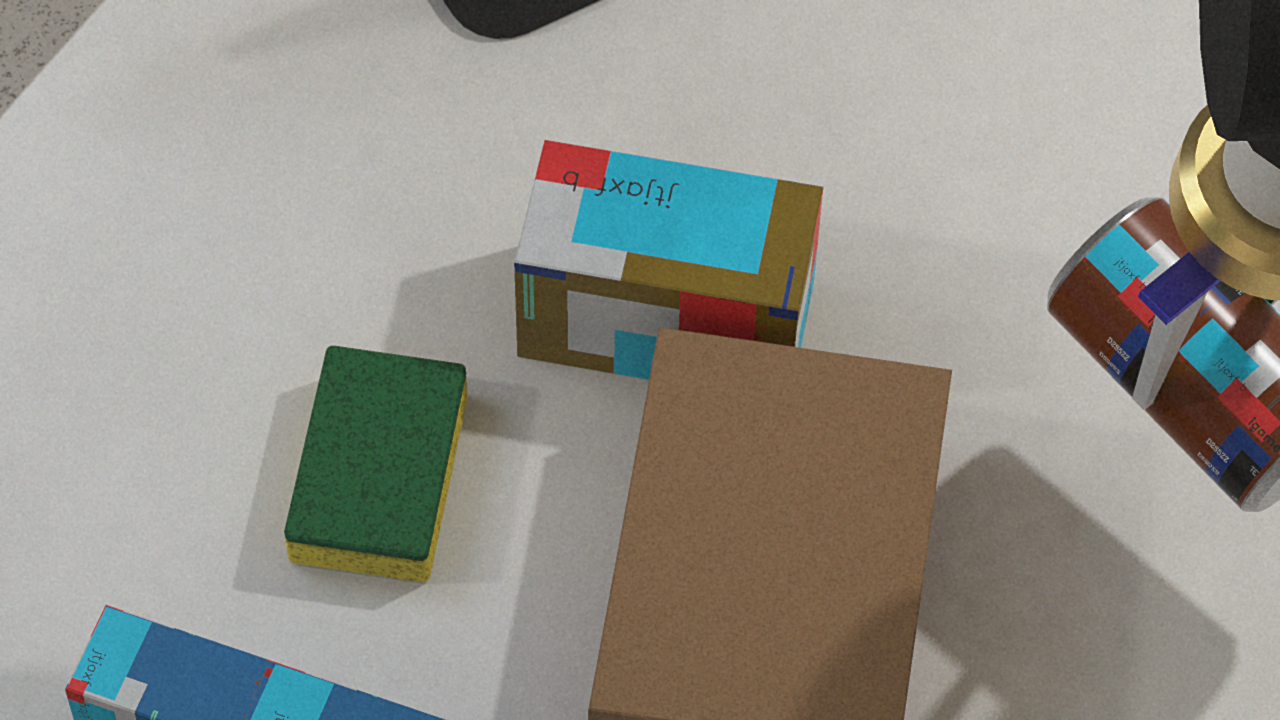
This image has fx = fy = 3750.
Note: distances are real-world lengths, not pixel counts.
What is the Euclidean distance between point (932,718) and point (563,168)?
~28 cm

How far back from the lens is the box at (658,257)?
~158 cm

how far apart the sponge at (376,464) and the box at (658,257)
~15 cm

